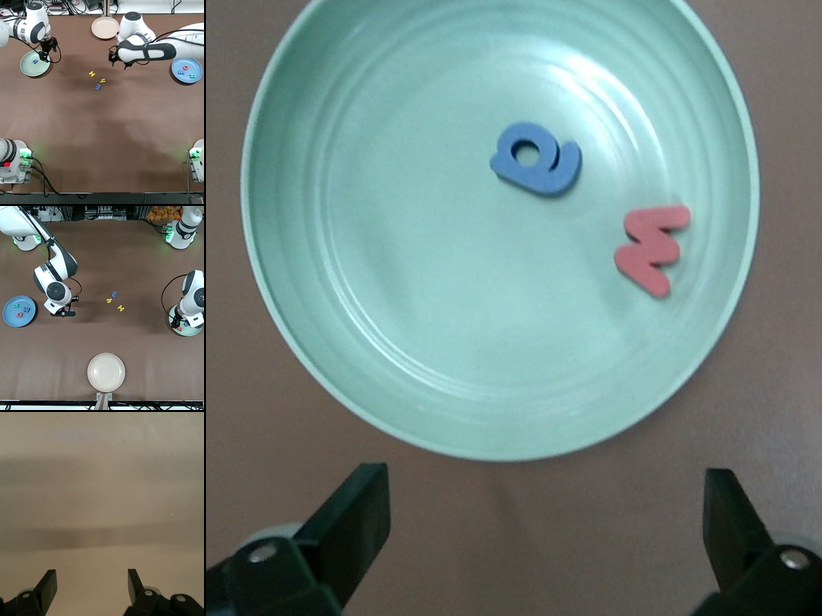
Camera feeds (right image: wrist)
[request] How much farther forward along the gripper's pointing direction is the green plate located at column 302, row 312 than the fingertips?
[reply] 6.1cm.
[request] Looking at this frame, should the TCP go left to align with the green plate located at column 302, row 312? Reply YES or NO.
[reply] YES.
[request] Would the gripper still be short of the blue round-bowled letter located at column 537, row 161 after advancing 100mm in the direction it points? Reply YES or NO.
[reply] NO.
